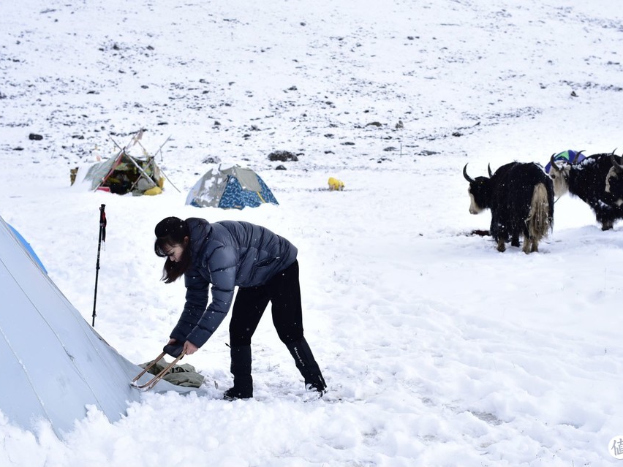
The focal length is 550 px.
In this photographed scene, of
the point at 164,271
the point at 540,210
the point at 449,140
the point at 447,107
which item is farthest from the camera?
the point at 447,107

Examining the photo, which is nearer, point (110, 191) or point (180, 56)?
point (110, 191)

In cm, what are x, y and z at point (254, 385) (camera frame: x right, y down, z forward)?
(-47, 124, 449)

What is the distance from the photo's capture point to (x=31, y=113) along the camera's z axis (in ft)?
97.5

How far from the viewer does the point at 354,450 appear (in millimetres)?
3341

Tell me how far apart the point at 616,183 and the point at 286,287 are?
23.7 feet

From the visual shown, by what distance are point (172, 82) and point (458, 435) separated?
3560 cm

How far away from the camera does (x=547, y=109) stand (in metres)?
30.9

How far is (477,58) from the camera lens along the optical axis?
4091 centimetres

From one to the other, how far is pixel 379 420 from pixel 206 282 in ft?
5.02

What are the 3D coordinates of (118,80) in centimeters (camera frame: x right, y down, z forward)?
(-1220, -966, 3526)

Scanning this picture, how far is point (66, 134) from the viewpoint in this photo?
27342mm

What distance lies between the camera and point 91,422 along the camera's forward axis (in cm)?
315

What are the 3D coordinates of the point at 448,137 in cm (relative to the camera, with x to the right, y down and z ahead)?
(704, -496, 2783)

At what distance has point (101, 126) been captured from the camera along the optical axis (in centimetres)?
2862

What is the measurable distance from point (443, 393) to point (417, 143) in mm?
23880

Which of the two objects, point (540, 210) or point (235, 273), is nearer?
point (235, 273)

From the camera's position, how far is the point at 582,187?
9.80m

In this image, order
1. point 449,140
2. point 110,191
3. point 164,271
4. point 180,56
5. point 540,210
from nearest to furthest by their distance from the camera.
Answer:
point 164,271, point 540,210, point 110,191, point 449,140, point 180,56

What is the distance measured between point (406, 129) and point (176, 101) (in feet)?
45.4

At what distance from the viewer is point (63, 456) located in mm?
2837

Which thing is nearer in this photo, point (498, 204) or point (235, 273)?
point (235, 273)

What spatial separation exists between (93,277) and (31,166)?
54.5 ft
